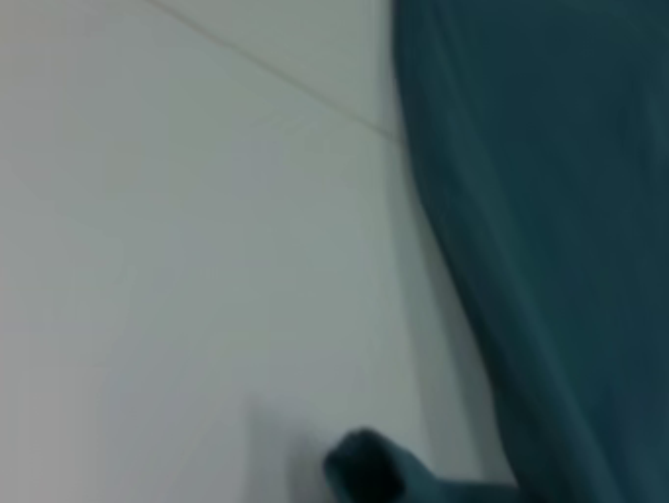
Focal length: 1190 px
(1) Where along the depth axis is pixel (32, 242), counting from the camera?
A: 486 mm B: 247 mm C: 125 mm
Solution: B
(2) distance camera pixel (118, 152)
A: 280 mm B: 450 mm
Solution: A
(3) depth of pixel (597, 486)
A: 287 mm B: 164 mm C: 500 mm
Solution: A
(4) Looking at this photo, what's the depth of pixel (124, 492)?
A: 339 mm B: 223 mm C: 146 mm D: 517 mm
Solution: B
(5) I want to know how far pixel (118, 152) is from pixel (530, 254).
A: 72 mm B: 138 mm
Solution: B
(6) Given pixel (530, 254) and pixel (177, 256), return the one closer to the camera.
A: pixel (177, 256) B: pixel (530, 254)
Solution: A
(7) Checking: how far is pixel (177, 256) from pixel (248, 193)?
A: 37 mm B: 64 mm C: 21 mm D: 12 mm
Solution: A
